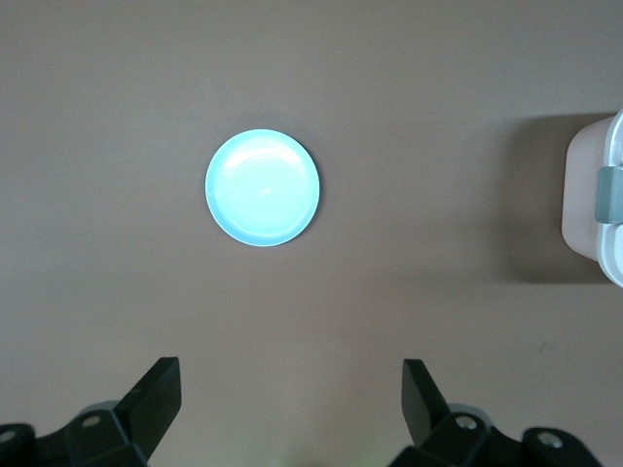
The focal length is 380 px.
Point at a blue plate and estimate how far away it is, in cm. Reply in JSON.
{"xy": [263, 184], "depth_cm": 61.2}
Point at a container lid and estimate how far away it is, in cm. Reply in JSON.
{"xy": [608, 209], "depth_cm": 42.3}
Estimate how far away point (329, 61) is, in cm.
57.8
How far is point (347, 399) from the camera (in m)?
0.662
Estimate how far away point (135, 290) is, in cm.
67.1
